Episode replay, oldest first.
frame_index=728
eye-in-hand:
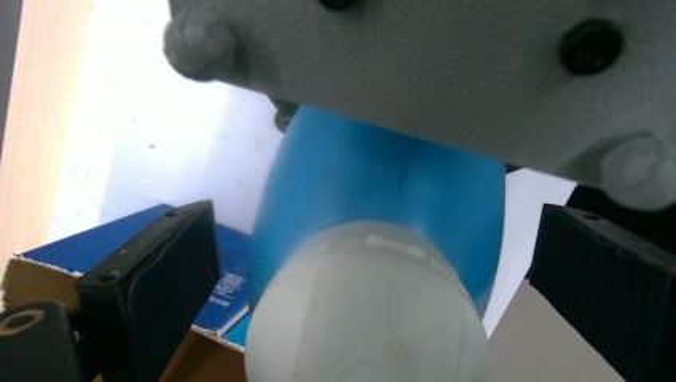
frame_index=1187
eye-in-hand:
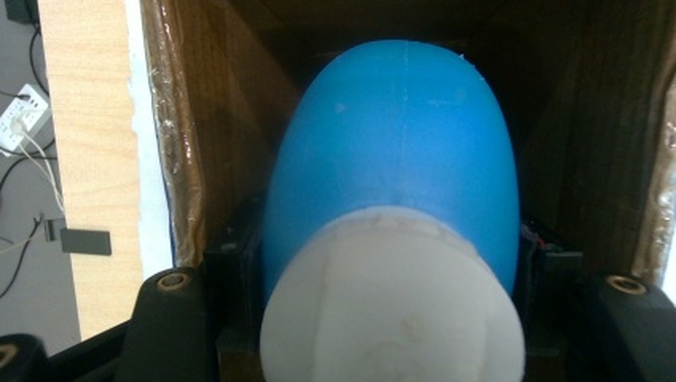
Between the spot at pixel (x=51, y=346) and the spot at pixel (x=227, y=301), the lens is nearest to the spot at pixel (x=227, y=301).
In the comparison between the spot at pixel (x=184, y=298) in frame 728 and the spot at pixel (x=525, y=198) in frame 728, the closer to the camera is the spot at pixel (x=184, y=298) in frame 728.
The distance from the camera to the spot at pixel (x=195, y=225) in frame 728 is 3.4 in.
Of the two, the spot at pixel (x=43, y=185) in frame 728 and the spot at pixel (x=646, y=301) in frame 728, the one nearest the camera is the spot at pixel (x=646, y=301) in frame 728.
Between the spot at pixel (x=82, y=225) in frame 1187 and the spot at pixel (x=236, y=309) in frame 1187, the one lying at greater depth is the spot at pixel (x=82, y=225) in frame 1187.
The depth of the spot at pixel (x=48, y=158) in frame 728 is 15.5 in.
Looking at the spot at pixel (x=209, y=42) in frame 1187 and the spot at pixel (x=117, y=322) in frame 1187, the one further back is the spot at pixel (x=117, y=322) in frame 1187.
